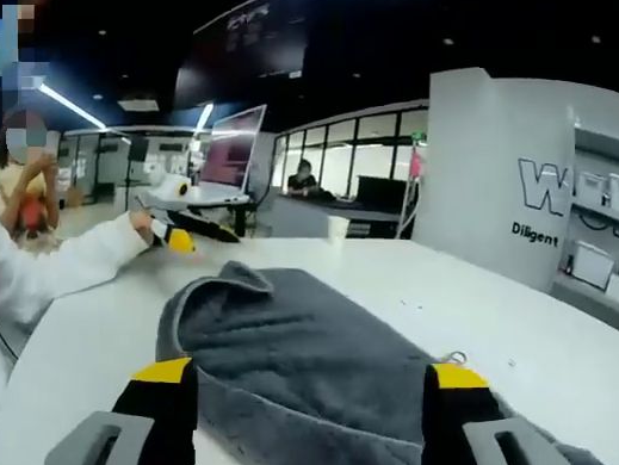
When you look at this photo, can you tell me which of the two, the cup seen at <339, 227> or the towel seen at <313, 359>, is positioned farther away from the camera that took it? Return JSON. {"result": "cup"}
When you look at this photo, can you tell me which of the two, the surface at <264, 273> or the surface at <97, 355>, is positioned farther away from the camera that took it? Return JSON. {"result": "surface at <264, 273>"}
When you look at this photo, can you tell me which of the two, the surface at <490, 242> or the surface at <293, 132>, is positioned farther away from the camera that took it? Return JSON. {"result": "surface at <293, 132>"}
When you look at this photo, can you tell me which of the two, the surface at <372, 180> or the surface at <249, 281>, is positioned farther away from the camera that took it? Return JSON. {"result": "surface at <372, 180>"}
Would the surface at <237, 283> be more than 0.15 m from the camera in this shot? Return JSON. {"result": true}
